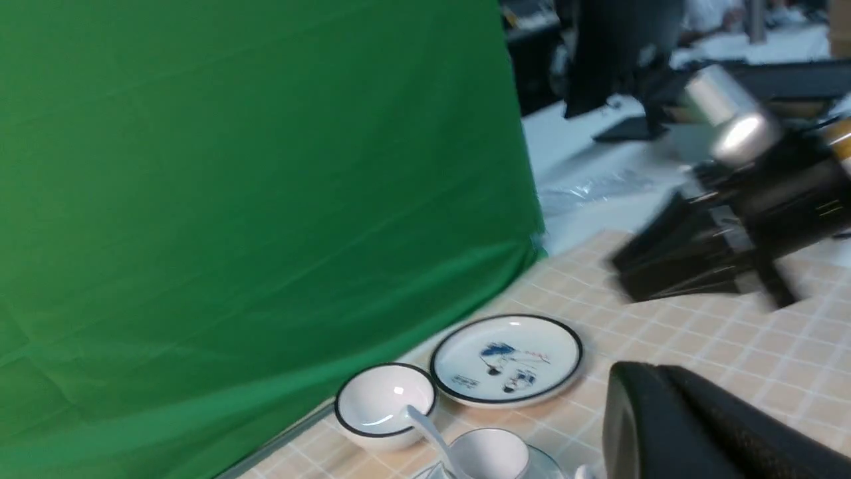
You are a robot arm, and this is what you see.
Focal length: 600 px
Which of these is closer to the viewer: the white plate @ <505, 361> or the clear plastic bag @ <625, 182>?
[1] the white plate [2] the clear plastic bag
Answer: 1
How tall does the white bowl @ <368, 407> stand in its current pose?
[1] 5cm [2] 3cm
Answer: 1
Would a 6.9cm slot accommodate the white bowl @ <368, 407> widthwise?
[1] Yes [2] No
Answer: 2
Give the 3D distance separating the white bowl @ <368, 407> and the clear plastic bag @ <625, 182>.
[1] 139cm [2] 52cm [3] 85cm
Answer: 3
